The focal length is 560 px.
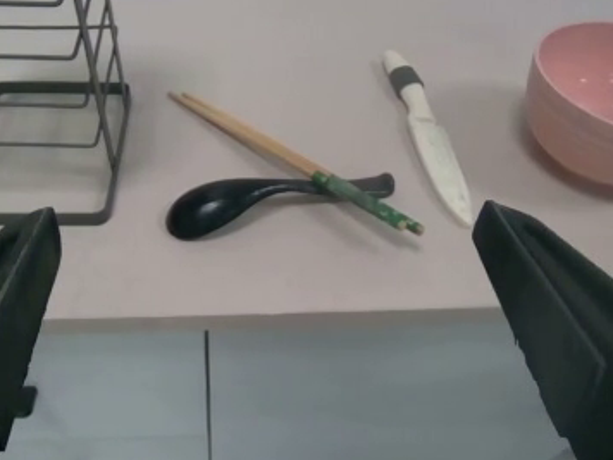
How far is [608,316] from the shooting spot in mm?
99

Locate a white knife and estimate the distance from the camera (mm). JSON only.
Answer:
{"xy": [427, 114], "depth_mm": 474}

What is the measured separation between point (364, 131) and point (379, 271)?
0.472 ft

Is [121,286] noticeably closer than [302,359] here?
Yes

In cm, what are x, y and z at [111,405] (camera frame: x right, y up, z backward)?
(-16.2, -14.5, -44.4)

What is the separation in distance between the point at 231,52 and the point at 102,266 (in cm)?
27.2

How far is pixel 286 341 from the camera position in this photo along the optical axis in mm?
391

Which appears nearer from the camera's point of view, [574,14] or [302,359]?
[302,359]

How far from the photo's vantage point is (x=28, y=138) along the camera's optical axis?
1.326ft

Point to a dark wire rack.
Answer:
[16, 73]

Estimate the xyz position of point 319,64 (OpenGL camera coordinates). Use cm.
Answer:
(0.9, 15.2, -52.9)

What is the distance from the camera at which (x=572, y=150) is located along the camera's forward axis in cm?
42.2

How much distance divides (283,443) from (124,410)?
17.8cm

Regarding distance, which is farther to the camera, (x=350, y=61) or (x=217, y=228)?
(x=350, y=61)

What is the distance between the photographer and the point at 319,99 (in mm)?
491

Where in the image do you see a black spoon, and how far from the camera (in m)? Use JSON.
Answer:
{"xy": [240, 205], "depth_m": 0.363}

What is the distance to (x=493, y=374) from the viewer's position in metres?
0.49

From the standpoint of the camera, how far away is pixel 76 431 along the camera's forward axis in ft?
1.58

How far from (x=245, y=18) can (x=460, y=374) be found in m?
0.40

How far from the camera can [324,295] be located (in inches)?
13.71
